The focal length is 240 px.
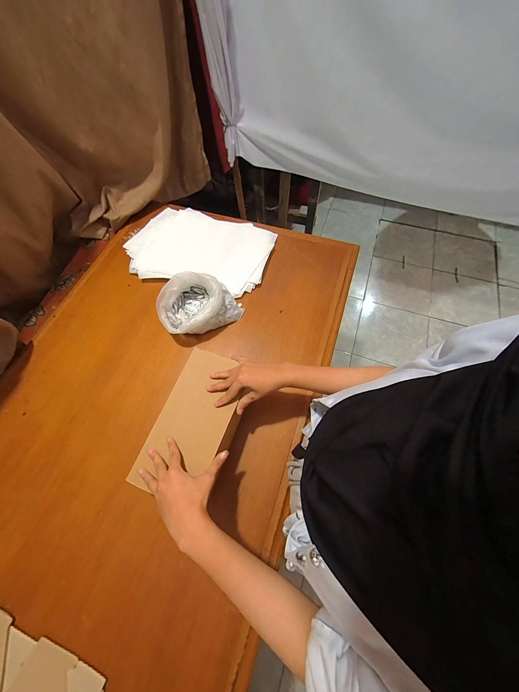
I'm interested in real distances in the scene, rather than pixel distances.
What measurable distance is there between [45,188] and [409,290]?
1.85m

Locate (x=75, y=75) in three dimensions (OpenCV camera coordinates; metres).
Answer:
(-0.420, -0.618, 0.546)

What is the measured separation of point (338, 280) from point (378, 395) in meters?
0.54

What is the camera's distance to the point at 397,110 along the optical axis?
68.2 centimetres

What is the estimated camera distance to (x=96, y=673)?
396 mm

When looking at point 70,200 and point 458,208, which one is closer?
point 70,200

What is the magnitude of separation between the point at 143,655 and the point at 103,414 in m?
0.43

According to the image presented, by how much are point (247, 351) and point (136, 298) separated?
37.7 centimetres

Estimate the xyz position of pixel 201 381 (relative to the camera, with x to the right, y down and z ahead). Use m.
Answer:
(-0.120, 0.073, 0.492)

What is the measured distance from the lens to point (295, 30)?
2.087 feet

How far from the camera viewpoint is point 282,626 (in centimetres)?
27.6

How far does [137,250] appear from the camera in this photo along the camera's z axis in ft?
2.47

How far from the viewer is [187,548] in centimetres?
31.0

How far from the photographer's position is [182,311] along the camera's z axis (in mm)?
637

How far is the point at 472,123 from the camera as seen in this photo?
728 mm

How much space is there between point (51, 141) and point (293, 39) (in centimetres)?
70.8

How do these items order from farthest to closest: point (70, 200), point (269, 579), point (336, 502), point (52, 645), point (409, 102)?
point (70, 200)
point (409, 102)
point (52, 645)
point (269, 579)
point (336, 502)

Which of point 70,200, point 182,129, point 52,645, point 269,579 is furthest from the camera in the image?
point 182,129

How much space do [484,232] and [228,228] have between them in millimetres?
2073

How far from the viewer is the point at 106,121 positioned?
2.077ft

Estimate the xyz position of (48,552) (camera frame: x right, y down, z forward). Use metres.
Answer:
(-0.407, 0.399, 0.462)

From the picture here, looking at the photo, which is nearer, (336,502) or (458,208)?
(336,502)
